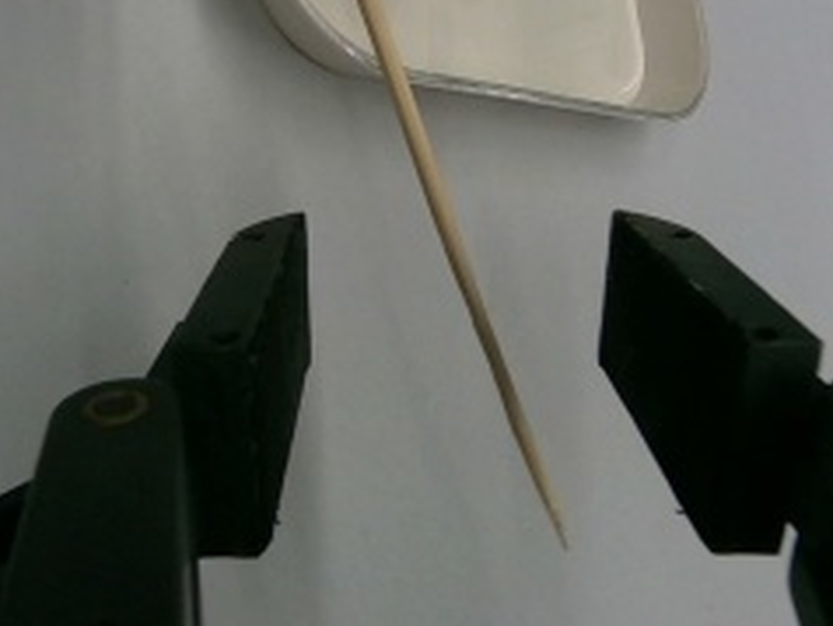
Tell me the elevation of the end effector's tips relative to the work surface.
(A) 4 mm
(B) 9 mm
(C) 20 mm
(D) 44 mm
(D)

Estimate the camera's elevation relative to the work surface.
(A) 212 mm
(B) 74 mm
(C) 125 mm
(C)

